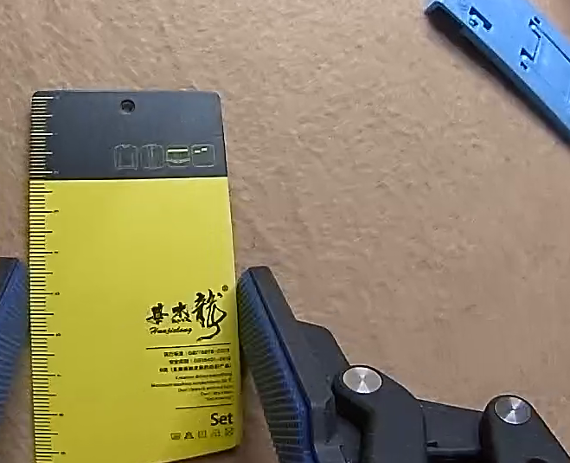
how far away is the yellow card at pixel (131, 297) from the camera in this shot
12.0 cm
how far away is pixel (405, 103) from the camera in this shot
15.6 cm
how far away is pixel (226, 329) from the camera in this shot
12.7 cm
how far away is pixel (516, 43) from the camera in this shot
16.8 cm
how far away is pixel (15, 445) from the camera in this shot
11.0 cm
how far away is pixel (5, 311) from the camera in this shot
9.3 cm
